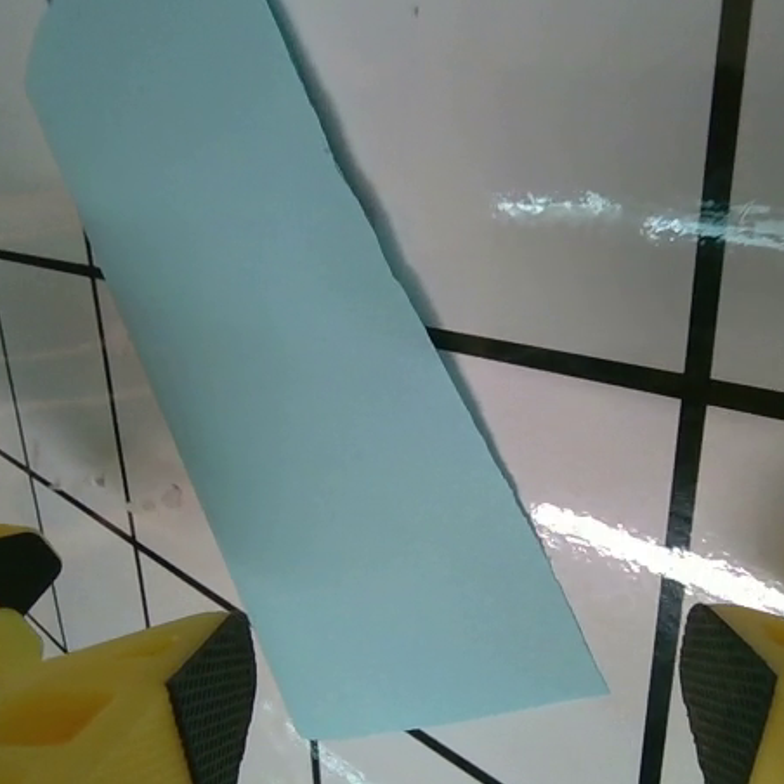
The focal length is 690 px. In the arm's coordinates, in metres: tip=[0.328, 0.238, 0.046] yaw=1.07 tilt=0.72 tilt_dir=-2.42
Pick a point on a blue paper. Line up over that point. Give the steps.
Blue paper: pixel (389, 566)
Spot straight below the gripper: (598, 548)
Gap right in the image: about -0.055 m
Gap up in the image: about -0.021 m
Image right, in the arm's axes = (cos(yaw), sin(yaw)) = (cos(1.07), sin(1.07)) = (0.480, 0.877)
Image up, in the arm's axes = (-sin(yaw), cos(yaw)) = (-0.877, 0.480)
Move = gap right * image right + gap up * image up = -0.055 * (0.480, 0.877) + (-0.021) * (-0.877, 0.480) = (-0.008, -0.058) m
Goal = tip + move = (0.328, 0.238) + (-0.008, -0.058) = (0.320, 0.180) m
Length of the move = sqrt((-0.008)^2 + (-0.058)^2) = 0.059 m
Lined up before moving (within 0.02 m)? 0.059 >= 0.02, so no
